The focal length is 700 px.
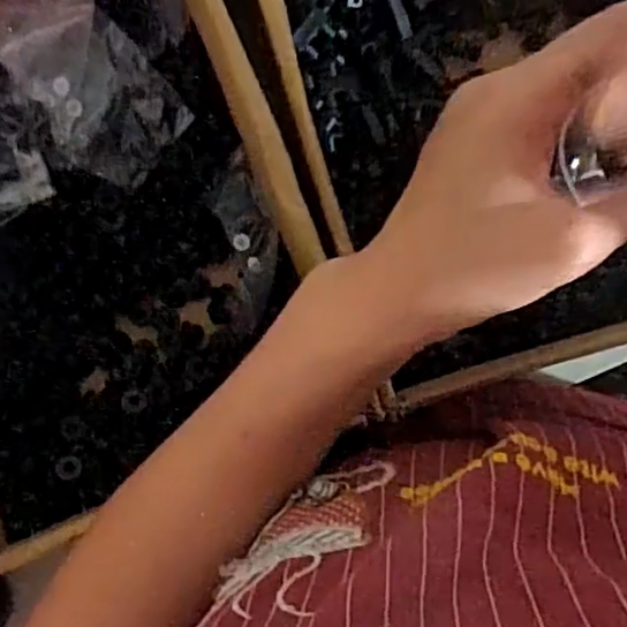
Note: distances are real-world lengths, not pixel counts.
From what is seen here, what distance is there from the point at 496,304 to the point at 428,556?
0.09 m

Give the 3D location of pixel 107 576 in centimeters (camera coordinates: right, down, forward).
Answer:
(-9.1, 11.6, 28.8)

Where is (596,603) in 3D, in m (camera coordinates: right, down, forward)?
(0.078, 0.081, 0.195)

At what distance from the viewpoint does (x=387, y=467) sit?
27.9 cm

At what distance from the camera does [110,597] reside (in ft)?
0.94

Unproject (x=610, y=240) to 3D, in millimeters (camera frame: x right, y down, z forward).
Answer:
(96, -23, 246)

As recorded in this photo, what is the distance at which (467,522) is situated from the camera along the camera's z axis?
22.3 centimetres

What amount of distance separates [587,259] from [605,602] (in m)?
0.11

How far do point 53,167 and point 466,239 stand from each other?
277mm

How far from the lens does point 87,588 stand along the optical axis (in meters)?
0.29

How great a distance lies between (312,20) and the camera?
1.414 ft

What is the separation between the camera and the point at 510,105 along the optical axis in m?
0.24

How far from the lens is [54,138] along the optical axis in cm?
42.8

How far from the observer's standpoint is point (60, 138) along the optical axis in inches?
16.92

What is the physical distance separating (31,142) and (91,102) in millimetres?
48

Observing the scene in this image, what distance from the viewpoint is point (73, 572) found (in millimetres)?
294
